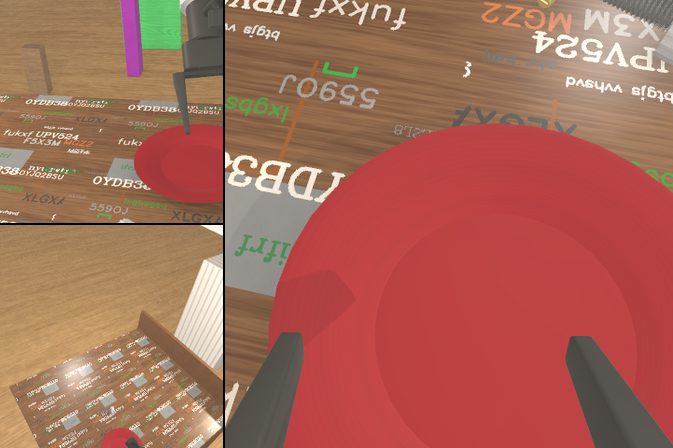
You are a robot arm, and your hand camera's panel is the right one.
Left/right offset of the bolt near (666, 16) with respect to the end effector? (in cm)
Answer: Measured sideways from the fingers, the position of the bolt near (666, 16) is 11.8 centimetres right.
How far into the scene is the bolt near (666, 16), counting from the camera? (in cm)
Answer: The estimated depth of the bolt near (666, 16) from the camera is 22.9 centimetres.
